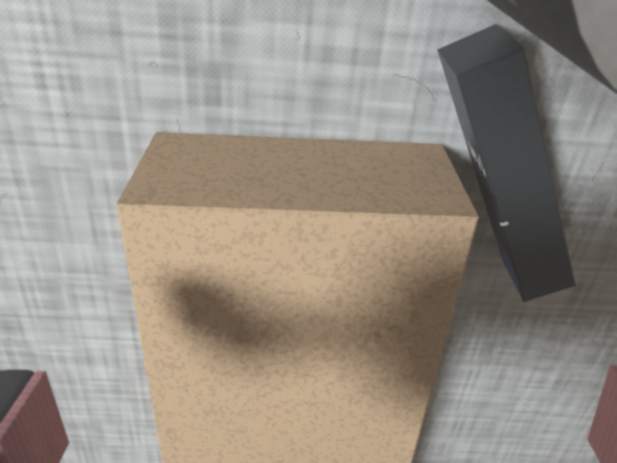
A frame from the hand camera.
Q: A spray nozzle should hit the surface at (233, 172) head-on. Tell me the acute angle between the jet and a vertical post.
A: Approx. 90 deg.
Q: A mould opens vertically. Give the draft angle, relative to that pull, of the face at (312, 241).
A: Approx. 90 deg.
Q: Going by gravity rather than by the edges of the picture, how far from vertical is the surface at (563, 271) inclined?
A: Approx. 90 deg.
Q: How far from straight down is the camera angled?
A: Approx. 34 deg.
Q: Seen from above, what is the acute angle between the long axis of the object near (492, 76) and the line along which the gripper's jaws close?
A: Approx. 67 deg.
